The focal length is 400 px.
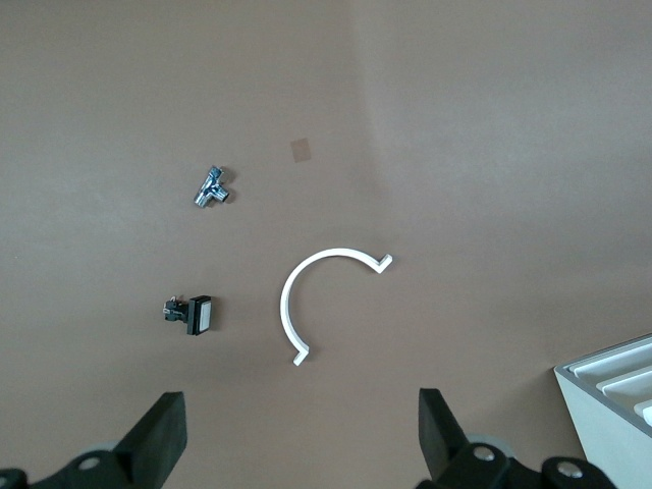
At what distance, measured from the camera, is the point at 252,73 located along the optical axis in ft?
1.767

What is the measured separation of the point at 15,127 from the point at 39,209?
11.8cm

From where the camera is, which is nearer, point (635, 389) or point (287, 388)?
point (635, 389)

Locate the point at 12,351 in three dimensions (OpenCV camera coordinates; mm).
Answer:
(-469, 153, 580)

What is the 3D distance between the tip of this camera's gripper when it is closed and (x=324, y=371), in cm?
41.7

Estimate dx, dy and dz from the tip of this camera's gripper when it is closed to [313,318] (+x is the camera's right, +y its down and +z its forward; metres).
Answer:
(-0.012, 0.036, 0.396)

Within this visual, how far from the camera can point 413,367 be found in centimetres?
56.1

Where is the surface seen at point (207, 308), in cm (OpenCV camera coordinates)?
(-17.0, 8.3, 55.1)

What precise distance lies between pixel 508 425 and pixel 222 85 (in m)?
0.627

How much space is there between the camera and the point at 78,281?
0.569 meters

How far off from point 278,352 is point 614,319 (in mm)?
474

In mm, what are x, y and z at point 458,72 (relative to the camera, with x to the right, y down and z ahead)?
(175, -238, 529)

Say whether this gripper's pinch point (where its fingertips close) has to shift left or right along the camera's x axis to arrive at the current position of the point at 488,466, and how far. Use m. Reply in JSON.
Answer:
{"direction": "right", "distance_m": 0.050}

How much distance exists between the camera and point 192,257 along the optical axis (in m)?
0.560

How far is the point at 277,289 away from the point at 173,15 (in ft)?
1.324

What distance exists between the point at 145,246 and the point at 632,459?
643mm

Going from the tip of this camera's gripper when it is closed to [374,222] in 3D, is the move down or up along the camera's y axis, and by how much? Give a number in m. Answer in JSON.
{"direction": "up", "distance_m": 0.099}

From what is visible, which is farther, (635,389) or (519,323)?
(519,323)

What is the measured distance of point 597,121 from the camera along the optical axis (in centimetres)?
52.7

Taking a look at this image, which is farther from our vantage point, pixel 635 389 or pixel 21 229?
pixel 21 229

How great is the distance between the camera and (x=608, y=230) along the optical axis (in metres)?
0.537

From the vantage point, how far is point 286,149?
545 mm

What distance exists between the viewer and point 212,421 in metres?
0.577

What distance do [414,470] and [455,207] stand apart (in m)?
0.384

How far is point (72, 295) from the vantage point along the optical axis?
1.874 feet
